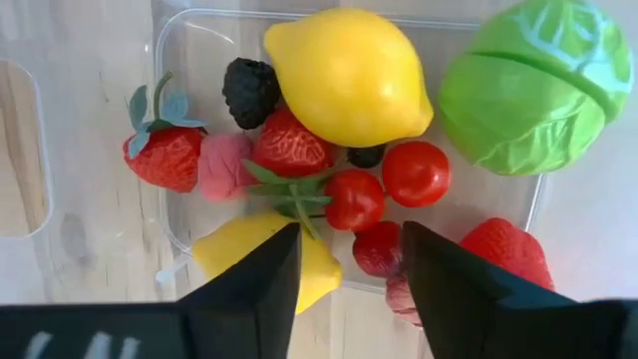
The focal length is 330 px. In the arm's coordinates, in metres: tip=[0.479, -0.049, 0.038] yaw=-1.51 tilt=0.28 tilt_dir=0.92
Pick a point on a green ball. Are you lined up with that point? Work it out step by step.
Green ball: at (533, 91)
Spot straight below the gripper: (359, 224)
Error right in the image ≈ 0.049 m
Error up in the image ≈ 0.047 m
Image right, in the arm's axes = (cos(yaw), sin(yaw)) = (cos(-1.51), sin(-1.51)) = (0.061, -0.998)
Image up, in the arm's axes = (-sin(yaw), cos(yaw)) = (0.998, 0.061)
Move = error right × image right + error up × image up = 0.049 × (0.061, -0.998) + 0.047 × (0.998, 0.061) = (0.050, -0.046) m
Target = tip + move = (0.479, -0.049) + (0.050, -0.046) = (0.529, -0.095) m
Distance to move = √(0.050² + (-0.046)²) = 0.068 m
Lined up (within 0.02 m)? 0.068 ≥ 0.02, so no
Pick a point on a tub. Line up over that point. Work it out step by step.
Tub: at (164, 60)
Spot straight below the gripper: (359, 224)
Error right in the image ≈ -0.093 m
Error up in the image ≈ 0.066 m
Image right, in the arm's axes = (cos(yaw), sin(yaw)) = (cos(-1.51), sin(-1.51)) = (0.061, -0.998)
Image up, in the arm's axes = (-sin(yaw), cos(yaw)) = (0.998, 0.061)
Move = error right × image right + error up × image up = -0.093 × (0.061, -0.998) + 0.066 × (0.998, 0.061) = (0.060, 0.097) m
Target = tip + move = (0.479, -0.049) + (0.060, 0.097) = (0.539, 0.048) m
Distance to move = √(0.060² + 0.097²) = 0.114 m
Already lined up (within 0.02 m)? 0.114 ≥ 0.02, so no
